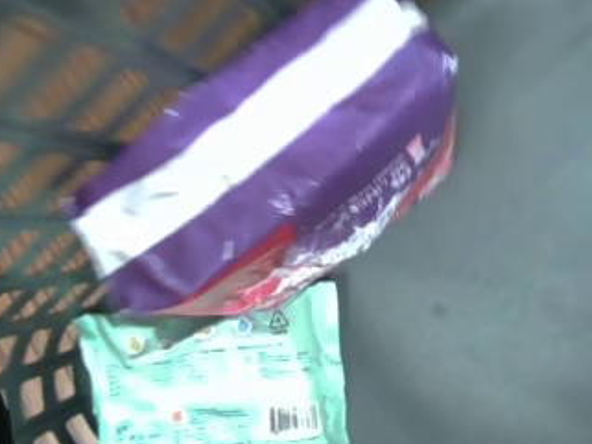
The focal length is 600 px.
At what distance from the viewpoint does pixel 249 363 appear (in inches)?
11.45

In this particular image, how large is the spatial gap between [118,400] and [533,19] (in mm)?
271

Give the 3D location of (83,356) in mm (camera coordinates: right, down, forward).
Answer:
(-112, 71, 317)

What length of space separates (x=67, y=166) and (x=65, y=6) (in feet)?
0.220

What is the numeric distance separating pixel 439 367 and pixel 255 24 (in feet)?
0.613

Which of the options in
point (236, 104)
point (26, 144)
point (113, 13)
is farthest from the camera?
point (236, 104)

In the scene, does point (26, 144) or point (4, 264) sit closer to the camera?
point (26, 144)

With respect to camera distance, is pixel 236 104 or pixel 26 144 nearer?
pixel 26 144

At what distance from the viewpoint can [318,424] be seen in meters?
0.290

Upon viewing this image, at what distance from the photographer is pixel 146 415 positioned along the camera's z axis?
11.68 inches

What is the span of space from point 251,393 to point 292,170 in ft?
0.490

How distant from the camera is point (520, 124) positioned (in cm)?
28.1

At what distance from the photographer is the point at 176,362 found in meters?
0.294

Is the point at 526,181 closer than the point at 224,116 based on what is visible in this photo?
No

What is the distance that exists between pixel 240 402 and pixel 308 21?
18.7 centimetres

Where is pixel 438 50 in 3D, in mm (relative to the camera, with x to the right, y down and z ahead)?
(42, -51, 176)

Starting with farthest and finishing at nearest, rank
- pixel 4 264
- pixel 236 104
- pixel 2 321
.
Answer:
pixel 2 321, pixel 4 264, pixel 236 104

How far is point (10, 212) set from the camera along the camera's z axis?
7.47 inches

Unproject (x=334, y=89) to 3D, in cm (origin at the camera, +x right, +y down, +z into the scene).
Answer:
(1.2, -4.0, 17.9)

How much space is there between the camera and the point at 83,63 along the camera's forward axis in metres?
0.154

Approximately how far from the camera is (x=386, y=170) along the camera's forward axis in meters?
0.195

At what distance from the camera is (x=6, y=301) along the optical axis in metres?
0.242

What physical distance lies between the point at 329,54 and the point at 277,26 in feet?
0.084
